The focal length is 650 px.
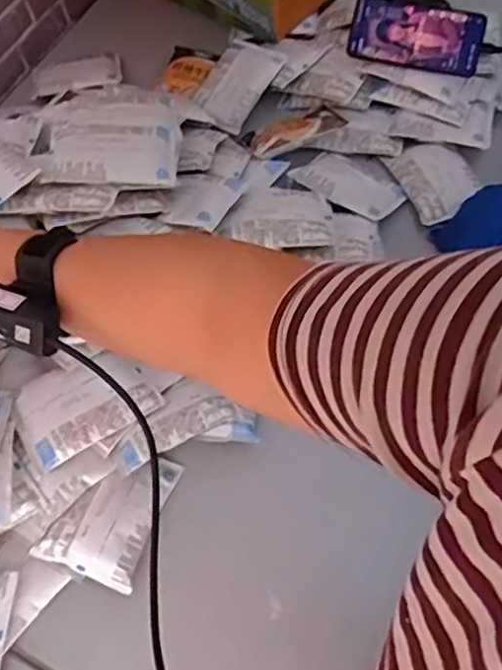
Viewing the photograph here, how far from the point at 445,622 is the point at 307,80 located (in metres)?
0.77

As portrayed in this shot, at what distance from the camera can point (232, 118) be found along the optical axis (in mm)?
854

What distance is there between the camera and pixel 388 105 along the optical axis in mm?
846

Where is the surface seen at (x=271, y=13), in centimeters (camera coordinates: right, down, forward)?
(2.9, -44.5, 88.5)

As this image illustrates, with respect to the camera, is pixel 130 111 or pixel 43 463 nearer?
pixel 43 463

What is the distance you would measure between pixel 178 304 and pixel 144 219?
305 millimetres

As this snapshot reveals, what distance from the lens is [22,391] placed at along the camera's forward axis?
0.65 meters

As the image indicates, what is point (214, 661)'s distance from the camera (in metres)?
0.60

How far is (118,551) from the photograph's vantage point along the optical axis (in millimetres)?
613

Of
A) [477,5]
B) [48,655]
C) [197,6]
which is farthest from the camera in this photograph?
[477,5]

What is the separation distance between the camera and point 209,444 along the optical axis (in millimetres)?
658

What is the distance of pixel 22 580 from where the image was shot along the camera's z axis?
24.39 inches

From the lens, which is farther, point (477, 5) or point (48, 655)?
point (477, 5)

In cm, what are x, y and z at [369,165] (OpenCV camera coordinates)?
(15.1, -21.7, 82.4)

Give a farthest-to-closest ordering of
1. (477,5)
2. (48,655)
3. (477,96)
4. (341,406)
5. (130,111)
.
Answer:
(477,5), (477,96), (130,111), (48,655), (341,406)

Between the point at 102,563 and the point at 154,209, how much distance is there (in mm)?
353

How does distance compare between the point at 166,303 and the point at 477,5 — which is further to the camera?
the point at 477,5

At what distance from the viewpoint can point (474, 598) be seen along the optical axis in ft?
0.74

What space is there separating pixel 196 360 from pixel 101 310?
75mm

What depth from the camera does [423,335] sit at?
23.7 centimetres

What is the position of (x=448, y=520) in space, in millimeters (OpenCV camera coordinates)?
(68, 64, 228)

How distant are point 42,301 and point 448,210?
0.52 meters

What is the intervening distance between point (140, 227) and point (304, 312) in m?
0.42
